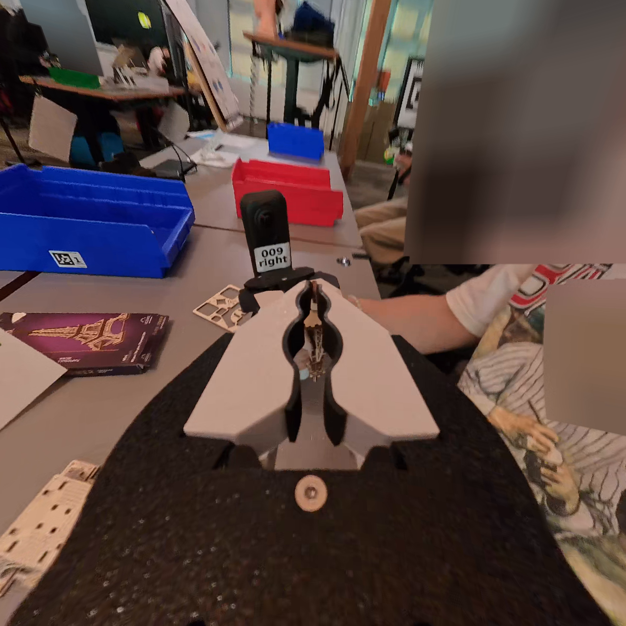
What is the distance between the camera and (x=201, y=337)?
379mm

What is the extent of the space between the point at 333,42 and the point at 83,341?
2.841 m

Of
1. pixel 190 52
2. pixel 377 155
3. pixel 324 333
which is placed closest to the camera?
pixel 324 333

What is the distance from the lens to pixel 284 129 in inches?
48.97

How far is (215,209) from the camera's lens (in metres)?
0.715

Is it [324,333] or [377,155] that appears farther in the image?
[377,155]

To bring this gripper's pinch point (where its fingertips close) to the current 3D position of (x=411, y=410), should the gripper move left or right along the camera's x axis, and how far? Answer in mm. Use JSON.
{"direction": "right", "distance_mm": 26}

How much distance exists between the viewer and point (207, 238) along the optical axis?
0.590 metres

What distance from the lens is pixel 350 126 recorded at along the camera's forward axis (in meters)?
3.155

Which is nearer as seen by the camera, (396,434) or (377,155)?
(396,434)

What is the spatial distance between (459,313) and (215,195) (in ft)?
2.439

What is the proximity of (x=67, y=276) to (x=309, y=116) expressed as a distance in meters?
3.111

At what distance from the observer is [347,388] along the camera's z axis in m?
0.076

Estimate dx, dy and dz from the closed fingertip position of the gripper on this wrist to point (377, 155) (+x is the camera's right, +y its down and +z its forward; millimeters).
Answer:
(1186, -2868, 4660)

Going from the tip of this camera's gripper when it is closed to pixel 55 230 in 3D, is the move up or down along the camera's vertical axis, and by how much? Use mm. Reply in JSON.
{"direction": "up", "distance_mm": 103}

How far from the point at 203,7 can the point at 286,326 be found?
786.6 centimetres

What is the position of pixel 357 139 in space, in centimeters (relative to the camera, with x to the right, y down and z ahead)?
(54.5, -214.1, 323.9)

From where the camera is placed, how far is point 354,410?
0.228ft

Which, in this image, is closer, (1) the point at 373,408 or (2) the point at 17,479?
(1) the point at 373,408

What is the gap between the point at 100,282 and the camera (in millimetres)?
430

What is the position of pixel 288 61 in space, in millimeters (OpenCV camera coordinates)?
(-207, -2137, 2235)

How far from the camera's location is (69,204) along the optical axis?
534 mm

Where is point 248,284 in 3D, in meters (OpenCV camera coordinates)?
(-0.065, -0.029, 0.265)

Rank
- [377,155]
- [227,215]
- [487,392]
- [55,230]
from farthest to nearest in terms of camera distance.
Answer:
[377,155] > [227,215] > [55,230] > [487,392]

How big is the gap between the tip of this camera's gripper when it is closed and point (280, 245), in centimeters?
15.0

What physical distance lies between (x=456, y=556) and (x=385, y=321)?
354 millimetres

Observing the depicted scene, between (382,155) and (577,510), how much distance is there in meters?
5.610
